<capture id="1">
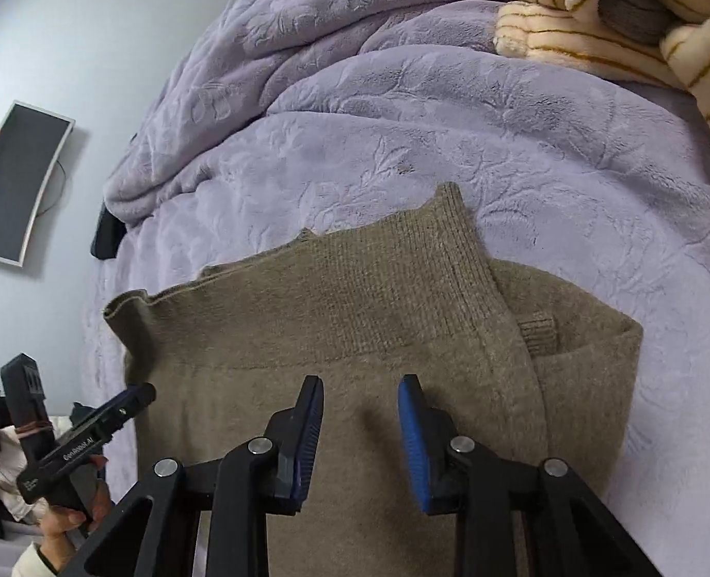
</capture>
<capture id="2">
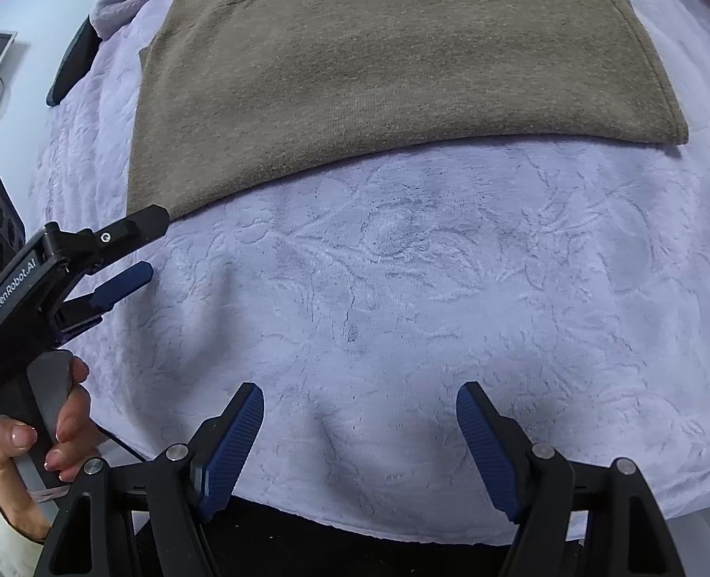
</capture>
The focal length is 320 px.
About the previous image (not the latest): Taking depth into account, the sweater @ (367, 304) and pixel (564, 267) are 10.4 cm apart.
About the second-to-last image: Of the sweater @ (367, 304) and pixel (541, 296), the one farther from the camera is the sweater @ (367, 304).
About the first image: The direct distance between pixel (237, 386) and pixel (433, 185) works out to 19.3 cm.
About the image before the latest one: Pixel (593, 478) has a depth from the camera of 8.5 cm.
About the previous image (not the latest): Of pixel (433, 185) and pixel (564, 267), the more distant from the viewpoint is pixel (433, 185).
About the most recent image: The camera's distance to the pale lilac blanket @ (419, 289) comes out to 15.4 cm.
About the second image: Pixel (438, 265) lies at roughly 15.0 cm from the camera.
